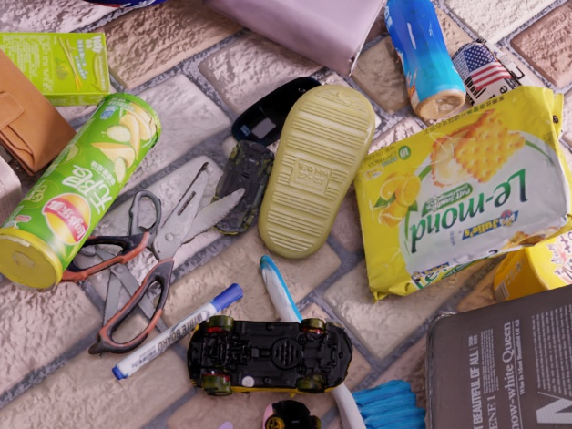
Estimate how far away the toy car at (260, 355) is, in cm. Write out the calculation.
Edge pixels: (186, 355), (352, 355)
Physical size across the line of sight ~ 15.2 cm
Size in pixels = 352 - 186 = 166 px
Focal length ~ 840 px
Distance = focal length * physical size / size in pixels = 840 * 15.2 / 166 = 76.9 cm
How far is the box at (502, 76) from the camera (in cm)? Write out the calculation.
Edge pixels: (472, 104), (542, 84)
Physical size across the line of sight ~ 8.9 cm
Size in pixels = sqrt((542 - 472)**2 + (104 - 84)**2) = 73 px
Distance = focal length * physical size / size in pixels = 840 * 8.9 / 73 = 102.4 cm
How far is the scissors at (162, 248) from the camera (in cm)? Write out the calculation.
Edge pixels: (239, 189), (89, 353)
Physical size across the line of sight ~ 21.5 cm
Size in pixels = sqrt((239 - 89)**2 + (353 - 189)**2) = 222 px
Distance = focal length * physical size / size in pixels = 840 * 21.5 / 222 = 81.4 cm
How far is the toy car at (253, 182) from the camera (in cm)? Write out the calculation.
Edge pixels: (255, 142), (226, 235)
Physical size across the line of sight ~ 10.3 cm
Size in pixels = sqrt((255 - 226)**2 + (235 - 142)**2) = 97 px
Distance = focal length * physical size / size in pixels = 840 * 10.3 / 97 = 89.2 cm
